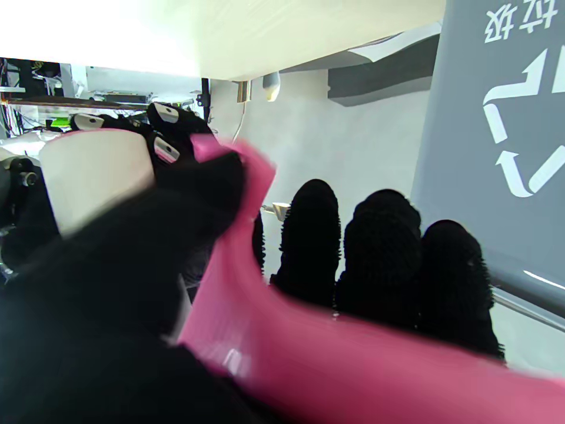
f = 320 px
Which of point (x=444, y=115) and point (x=542, y=201) is the camera farther from?

Point (x=444, y=115)

Which of point (x=528, y=154) and point (x=279, y=43) is at the front, depth-wise?

Point (x=528, y=154)

what is distance of point (x=406, y=120) to the camera
In mm, please.

Approximately 585 mm

What depth does the camera see point (x=335, y=31) at, in mm?

Approximately 465 mm

How far apart, point to point, are point (x=528, y=154) and point (x=335, y=31), in mm?

Approximately 357 mm

depth from camera for point (x=419, y=122)
In mm, please.

Approximately 554 mm

